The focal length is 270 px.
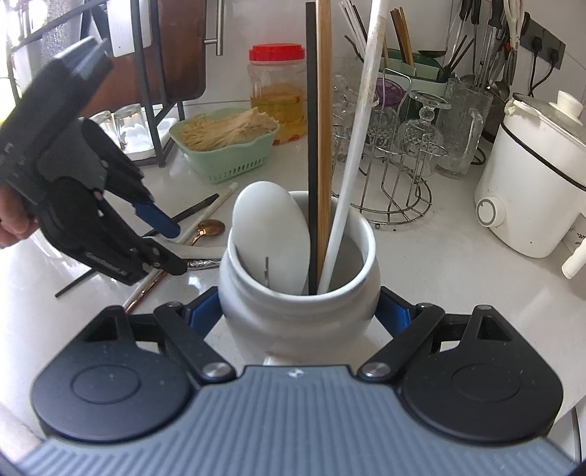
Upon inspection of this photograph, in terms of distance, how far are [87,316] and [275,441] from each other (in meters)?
0.275

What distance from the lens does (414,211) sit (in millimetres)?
328

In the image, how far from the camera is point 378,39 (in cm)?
9.3

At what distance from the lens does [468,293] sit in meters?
0.243

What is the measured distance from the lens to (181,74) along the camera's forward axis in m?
0.374

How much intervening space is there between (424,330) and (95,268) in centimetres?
17.8

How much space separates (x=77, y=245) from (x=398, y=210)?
321 mm

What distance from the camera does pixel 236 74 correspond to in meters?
0.455

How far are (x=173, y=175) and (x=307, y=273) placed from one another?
0.341 meters

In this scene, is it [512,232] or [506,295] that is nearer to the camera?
[506,295]

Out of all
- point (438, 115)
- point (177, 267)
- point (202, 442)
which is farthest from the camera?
point (438, 115)

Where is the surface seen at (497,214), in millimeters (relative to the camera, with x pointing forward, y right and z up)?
(276, 254, 18)

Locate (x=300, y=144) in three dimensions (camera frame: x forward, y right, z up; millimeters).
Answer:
(449, 5, 143)

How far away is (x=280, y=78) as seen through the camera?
384 millimetres

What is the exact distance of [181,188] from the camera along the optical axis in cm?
35.5

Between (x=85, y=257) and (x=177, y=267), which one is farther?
(x=177, y=267)

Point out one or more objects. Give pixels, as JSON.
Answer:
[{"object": "white cooker", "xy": [531, 183]}]

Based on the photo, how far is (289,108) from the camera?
1.380 ft
